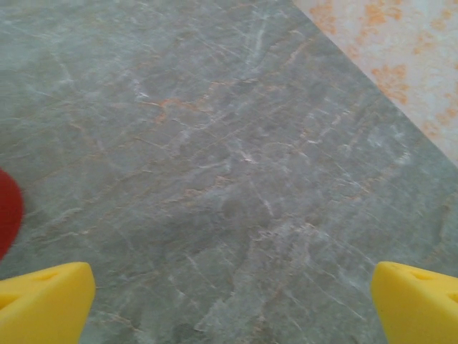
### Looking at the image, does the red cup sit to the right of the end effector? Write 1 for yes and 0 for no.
0

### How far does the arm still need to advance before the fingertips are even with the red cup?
6.4 centimeters.

